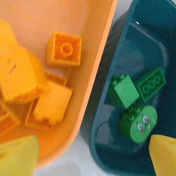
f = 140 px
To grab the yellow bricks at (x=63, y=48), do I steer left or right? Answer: To reach the yellow bricks at (x=63, y=48), the hand has to go left.
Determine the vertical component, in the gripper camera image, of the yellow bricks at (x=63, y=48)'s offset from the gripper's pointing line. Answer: In the eye-in-hand camera, the up/down gap between the gripper's aim and the yellow bricks at (x=63, y=48) is 41 mm up.
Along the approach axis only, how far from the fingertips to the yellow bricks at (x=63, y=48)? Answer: For the fingertips to be even with the yellow bricks at (x=63, y=48), the arm must advance 99 mm.
